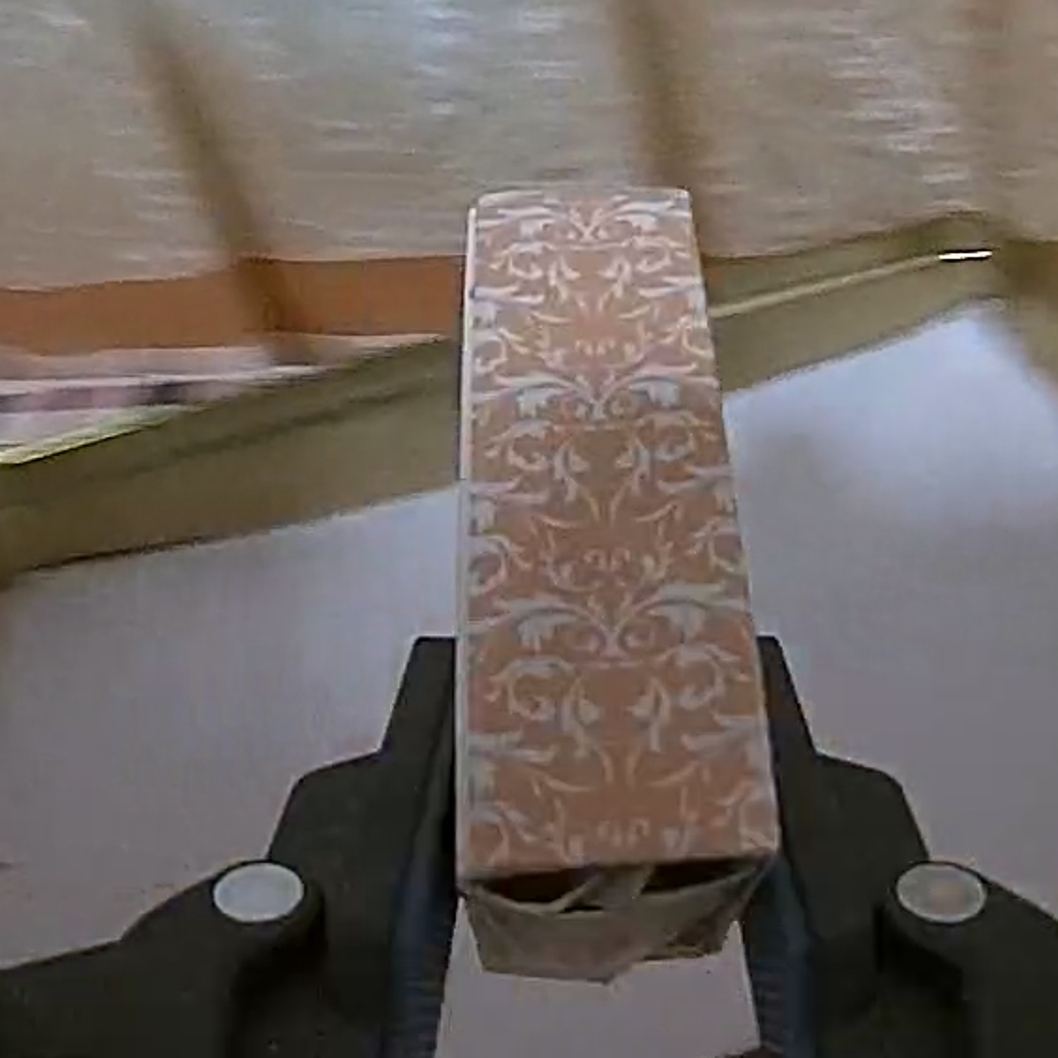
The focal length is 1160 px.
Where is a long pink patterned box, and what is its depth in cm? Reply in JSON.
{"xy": [619, 815], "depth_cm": 8.2}
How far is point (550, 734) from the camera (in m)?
0.09
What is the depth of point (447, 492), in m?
0.30
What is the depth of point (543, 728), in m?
0.09
